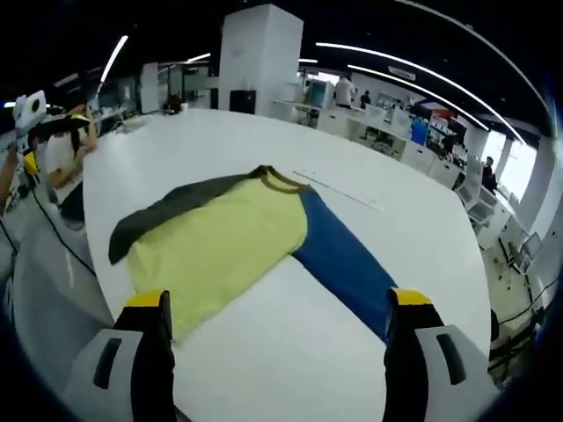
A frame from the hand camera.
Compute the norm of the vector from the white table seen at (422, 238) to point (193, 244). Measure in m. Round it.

0.53m

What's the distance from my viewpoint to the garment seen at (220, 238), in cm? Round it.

32cm

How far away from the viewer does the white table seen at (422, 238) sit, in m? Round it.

0.37m

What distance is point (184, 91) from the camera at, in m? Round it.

5.37m

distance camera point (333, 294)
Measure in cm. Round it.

26cm

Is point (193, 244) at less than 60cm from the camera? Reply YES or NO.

YES

